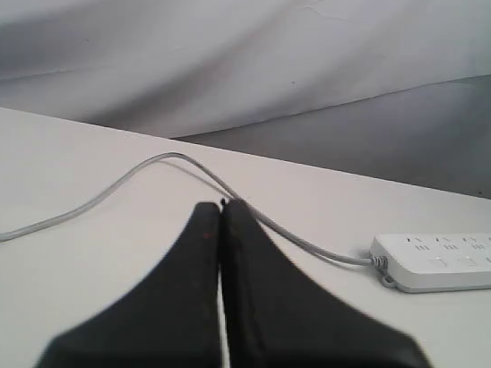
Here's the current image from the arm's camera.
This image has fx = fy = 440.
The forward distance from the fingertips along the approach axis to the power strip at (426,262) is 297 millimeters.
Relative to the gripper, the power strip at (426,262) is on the right.
